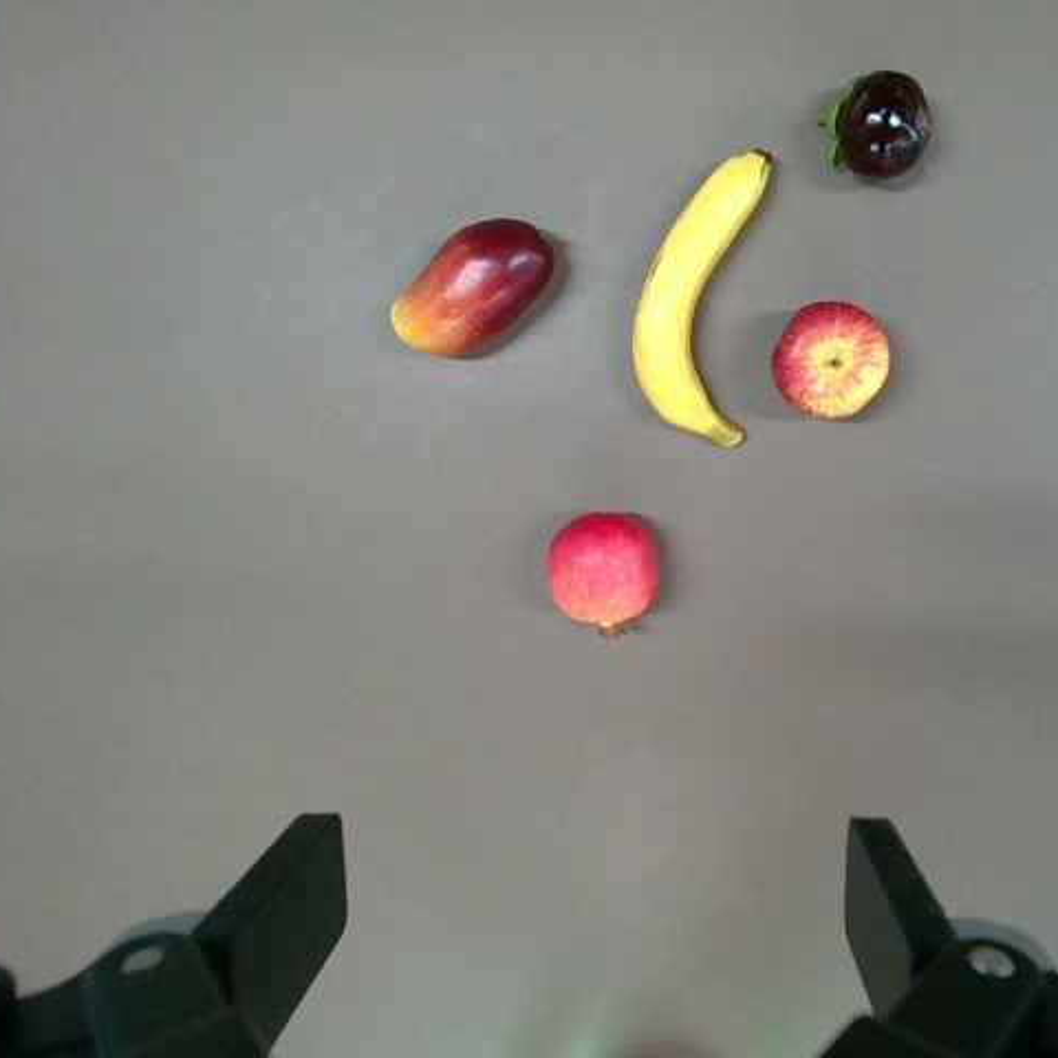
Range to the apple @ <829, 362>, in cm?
Somewhere near 52.7 centimeters.
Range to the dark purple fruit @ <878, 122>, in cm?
Somewhere near 51.2 centimeters.
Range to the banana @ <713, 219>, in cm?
Somewhere near 54.7 centimeters.
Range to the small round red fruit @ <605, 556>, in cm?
Somewhere near 56.9 centimeters.
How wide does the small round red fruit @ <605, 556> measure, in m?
Somewhere near 0.078 meters.
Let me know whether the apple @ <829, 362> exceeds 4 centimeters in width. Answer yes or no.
Yes.
